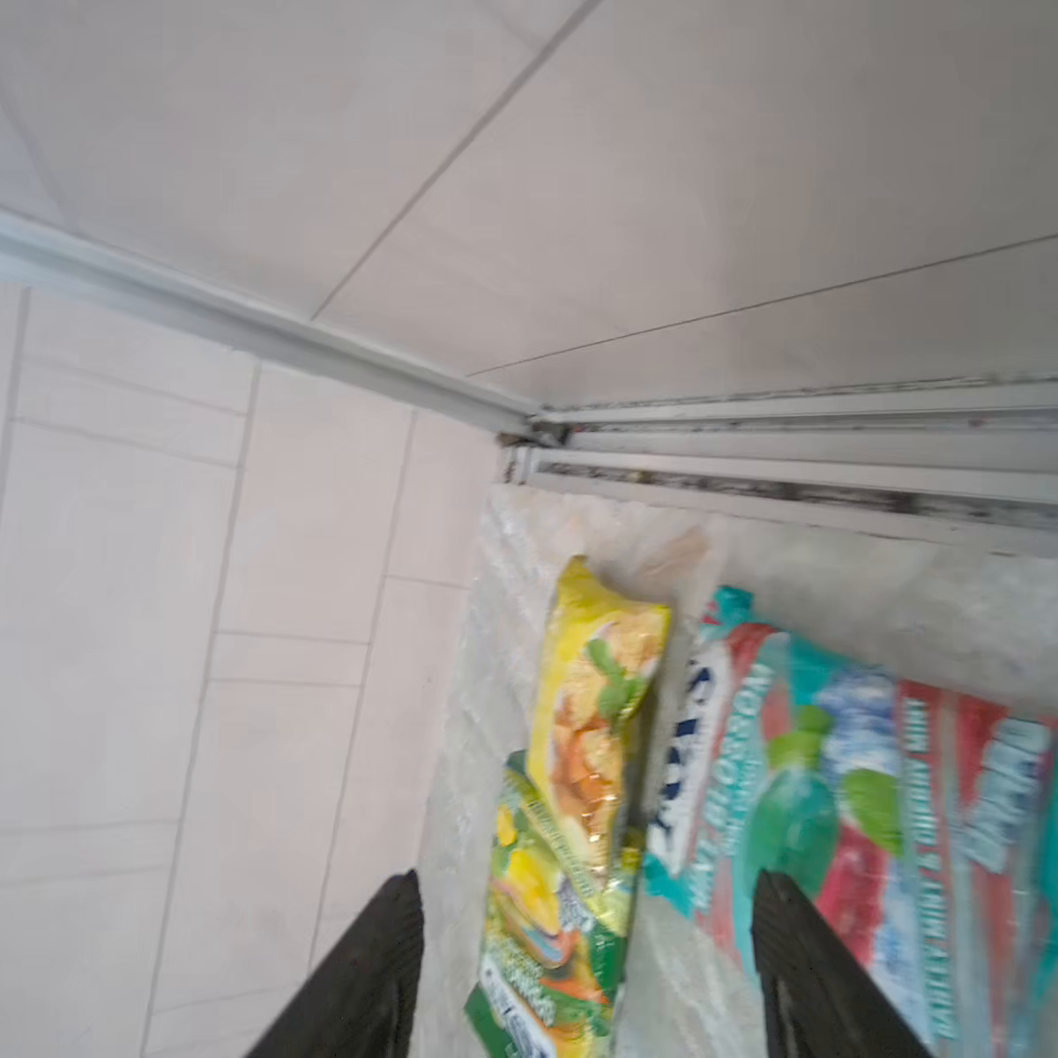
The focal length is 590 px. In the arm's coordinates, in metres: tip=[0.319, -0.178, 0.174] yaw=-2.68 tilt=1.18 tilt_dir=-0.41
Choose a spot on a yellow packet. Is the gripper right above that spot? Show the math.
Yellow packet: pixel (606, 637)
Where the gripper would land: (991, 849)
Gap right in the image: about -0.133 m
Gap up in the image: about 0.076 m
Image right, in the arm's axes = (cos(yaw), sin(yaw)) = (cos(-2.68), sin(-2.68)) = (-0.895, -0.445)
Image up, in the arm's axes = (-sin(yaw), cos(yaw)) = (0.445, -0.895)
Move = gap right * image right + gap up * image up = -0.133 * (-0.895, -0.445) + 0.076 * (0.445, -0.895) = (0.153, -0.009) m
Target = tip + move = (0.319, -0.178) + (0.153, -0.009) = (0.472, -0.187) m
Length of the move = sqrt(0.153^2 + (-0.009)^2) = 0.153 m
Lined up (within 0.02 m)? 0.153 >= 0.02, so no
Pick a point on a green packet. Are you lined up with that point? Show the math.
Green packet: pixel (558, 920)
Where the gripper would land: (991, 849)
Gap right in the image: about -0.219 m
Gap up in the image: about -0.049 m
Image right, in the arm's axes = (cos(yaw), sin(yaw)) = (cos(-2.68), sin(-2.68)) = (-0.895, -0.445)
Image up, in the arm's axes = (-sin(yaw), cos(yaw)) = (0.445, -0.895)
Move = gap right * image right + gap up * image up = -0.219 * (-0.895, -0.445) + (-0.049) * (0.445, -0.895) = (0.174, 0.141) m
Target = tip + move = (0.319, -0.178) + (0.174, 0.141) = (0.493, -0.037) m
Length of the move = sqrt(0.174^2 + 0.141^2) = 0.224 m
Lined up (within 0.02 m)? 0.224 >= 0.02, so no
